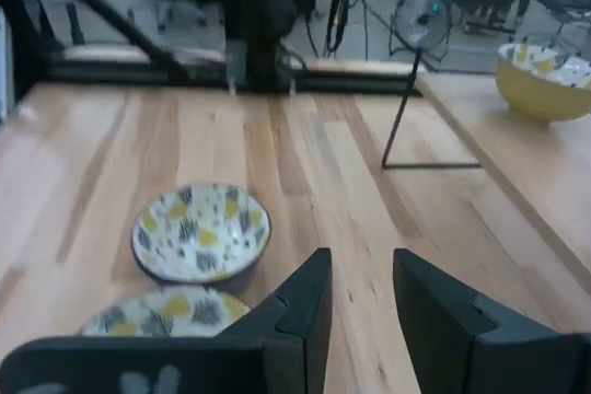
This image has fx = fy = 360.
Operator: For the top bowl located at (554, 87), the stationary target, which direction must the patterned bowl located at (201, 230) be moved horizontally in the image?
Robot: right
Operator: With the patterned bowl located at (201, 230) as the reference, is the top bowl located at (554, 87) down or up on screen?
Robot: up
Operator: Would the gripper's fingertips stop short of the patterned bowl located at (201, 230) on a forward move of 30 cm? Answer yes or no.
Robot: no
Operator: After the gripper moves 38 cm in its pointing direction, are the fingertips beyond the point level with the top bowl located at (554, 87)? Answer yes or no.
Robot: yes
